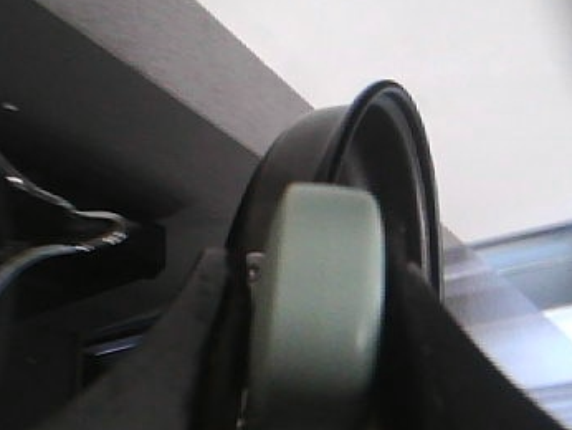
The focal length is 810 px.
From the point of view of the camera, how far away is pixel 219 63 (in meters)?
0.617

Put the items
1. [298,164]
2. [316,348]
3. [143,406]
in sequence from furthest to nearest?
[298,164], [316,348], [143,406]

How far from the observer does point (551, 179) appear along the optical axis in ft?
3.269

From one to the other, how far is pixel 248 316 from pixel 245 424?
14mm

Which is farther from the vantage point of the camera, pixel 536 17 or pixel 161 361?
pixel 536 17

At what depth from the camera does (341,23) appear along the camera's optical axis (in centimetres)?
64.6

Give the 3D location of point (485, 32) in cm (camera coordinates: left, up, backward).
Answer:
(-16.7, 15.3, -66.5)

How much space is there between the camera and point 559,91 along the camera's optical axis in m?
0.774

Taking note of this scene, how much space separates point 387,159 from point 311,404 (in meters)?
0.189

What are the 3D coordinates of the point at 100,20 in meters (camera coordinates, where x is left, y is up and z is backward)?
(0.112, 0.116, -0.482)

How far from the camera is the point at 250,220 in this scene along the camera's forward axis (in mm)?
187

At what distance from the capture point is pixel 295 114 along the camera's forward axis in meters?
0.740

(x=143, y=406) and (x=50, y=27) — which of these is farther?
(x=50, y=27)

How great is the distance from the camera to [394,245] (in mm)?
299

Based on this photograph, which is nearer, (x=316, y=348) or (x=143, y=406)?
(x=143, y=406)

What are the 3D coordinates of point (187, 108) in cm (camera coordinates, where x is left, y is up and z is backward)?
(6.7, 7.3, -55.3)

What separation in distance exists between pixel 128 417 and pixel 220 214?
49.2cm

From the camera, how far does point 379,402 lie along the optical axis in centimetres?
10.4

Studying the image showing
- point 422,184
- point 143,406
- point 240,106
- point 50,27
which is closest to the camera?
point 143,406

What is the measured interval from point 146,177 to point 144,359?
40.9 cm

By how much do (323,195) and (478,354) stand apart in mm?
33

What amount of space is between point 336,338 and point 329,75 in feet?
2.110

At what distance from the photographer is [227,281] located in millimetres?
114
